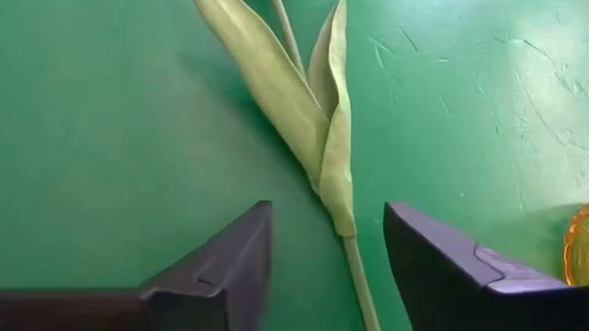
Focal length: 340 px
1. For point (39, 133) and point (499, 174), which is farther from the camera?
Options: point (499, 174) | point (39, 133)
point (499, 174)
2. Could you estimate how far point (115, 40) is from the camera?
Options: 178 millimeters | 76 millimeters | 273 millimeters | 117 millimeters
117 millimeters
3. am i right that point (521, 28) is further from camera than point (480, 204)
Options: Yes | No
Yes
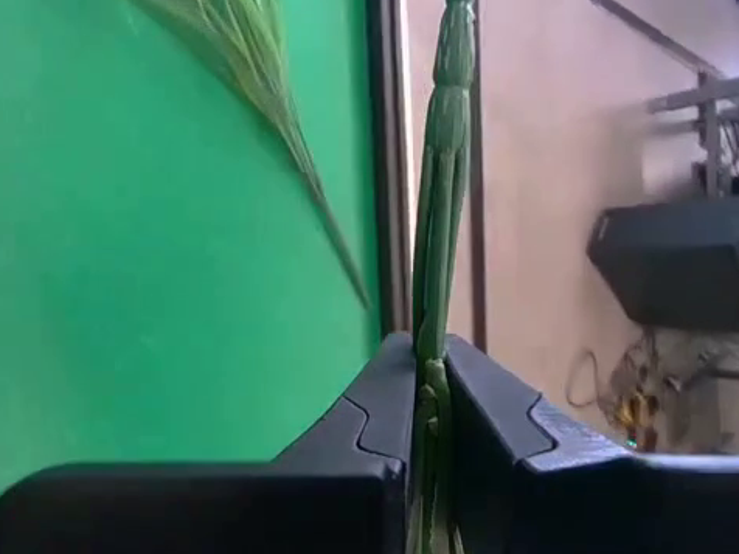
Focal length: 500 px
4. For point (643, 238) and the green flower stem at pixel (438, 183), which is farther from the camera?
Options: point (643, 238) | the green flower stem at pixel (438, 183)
point (643, 238)
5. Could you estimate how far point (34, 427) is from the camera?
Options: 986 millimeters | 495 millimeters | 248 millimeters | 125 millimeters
248 millimeters
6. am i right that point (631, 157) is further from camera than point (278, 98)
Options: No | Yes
Yes
